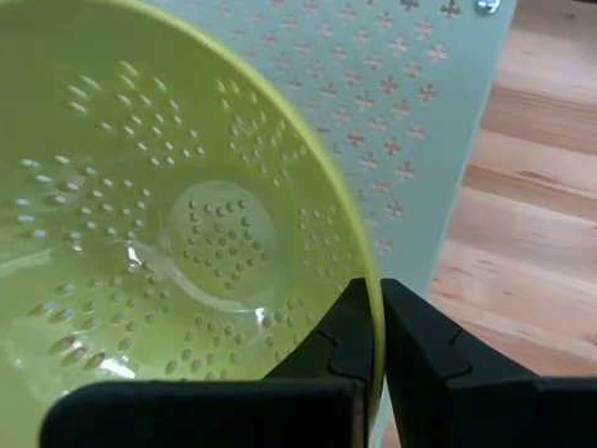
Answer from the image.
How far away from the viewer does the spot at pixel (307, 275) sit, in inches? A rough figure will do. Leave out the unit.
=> 5
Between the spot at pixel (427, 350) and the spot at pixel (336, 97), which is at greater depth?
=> spot at pixel (336, 97)
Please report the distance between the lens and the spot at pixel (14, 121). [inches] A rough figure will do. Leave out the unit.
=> 5
